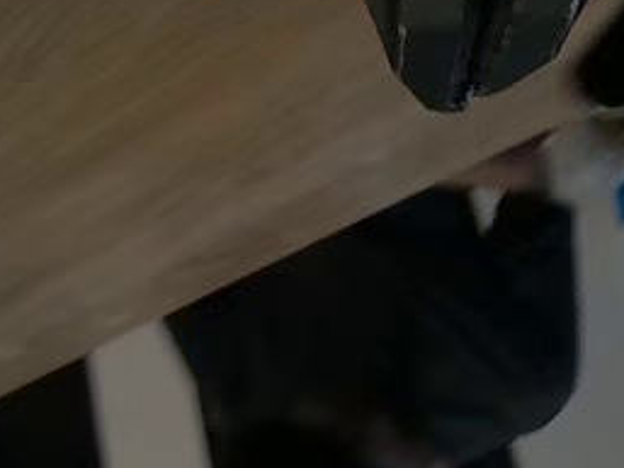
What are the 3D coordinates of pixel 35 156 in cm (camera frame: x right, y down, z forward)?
(-14.6, -4.1, 52.5)

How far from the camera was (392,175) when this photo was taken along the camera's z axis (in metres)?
0.657

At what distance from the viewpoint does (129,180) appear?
22.78 inches

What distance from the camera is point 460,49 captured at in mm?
90

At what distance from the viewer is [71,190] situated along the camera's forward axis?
1.880 feet

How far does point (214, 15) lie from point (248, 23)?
19 mm

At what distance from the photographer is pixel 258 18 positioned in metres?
0.444

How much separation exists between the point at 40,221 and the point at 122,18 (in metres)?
0.222

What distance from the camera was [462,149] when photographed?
0.642m

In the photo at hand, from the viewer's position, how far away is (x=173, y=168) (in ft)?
1.890

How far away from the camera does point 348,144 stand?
0.594 meters

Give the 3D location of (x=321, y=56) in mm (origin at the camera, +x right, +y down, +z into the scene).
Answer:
(6, -89, 489)

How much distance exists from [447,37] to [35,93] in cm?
40.9

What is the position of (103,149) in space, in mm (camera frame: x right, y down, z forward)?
(-112, -46, 535)

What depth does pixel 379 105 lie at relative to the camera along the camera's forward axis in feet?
1.813

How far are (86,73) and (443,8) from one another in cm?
39.9
